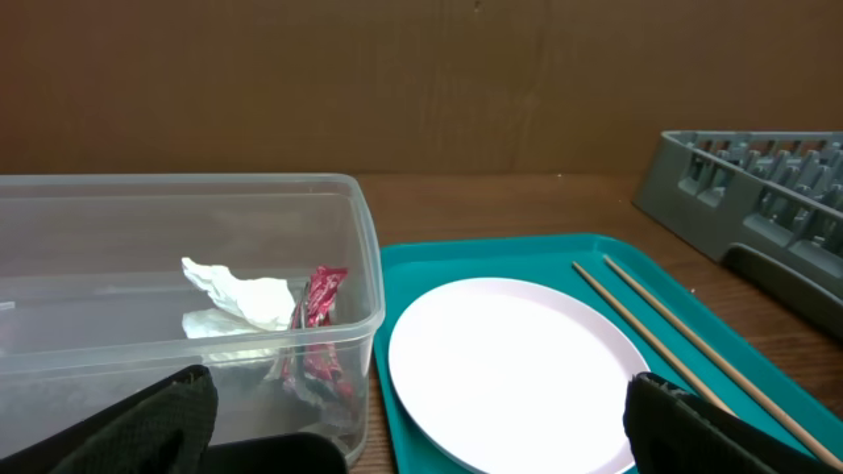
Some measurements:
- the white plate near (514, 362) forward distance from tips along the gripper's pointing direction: 17 cm
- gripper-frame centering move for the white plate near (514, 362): 7 cm to the right, 15 cm down
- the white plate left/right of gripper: right
